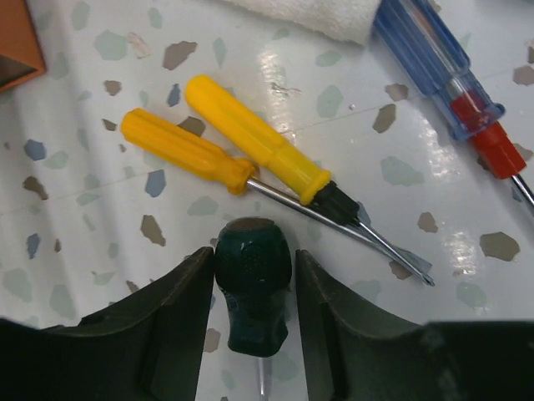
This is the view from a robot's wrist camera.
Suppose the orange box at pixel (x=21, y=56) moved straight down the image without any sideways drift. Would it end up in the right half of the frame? no
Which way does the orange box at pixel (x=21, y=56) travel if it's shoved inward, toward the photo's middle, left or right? right
